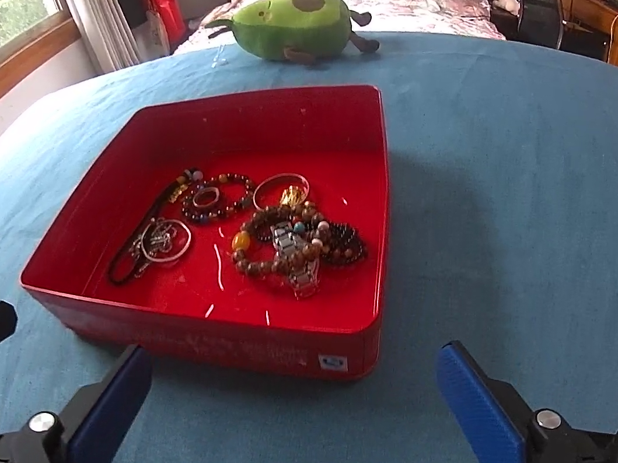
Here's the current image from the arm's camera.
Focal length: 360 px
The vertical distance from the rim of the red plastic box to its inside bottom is 66 millimetres.
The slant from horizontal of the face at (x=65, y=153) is 0°.
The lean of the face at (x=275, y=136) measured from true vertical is 6°.
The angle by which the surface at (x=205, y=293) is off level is 1°.
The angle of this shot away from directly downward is 41°.
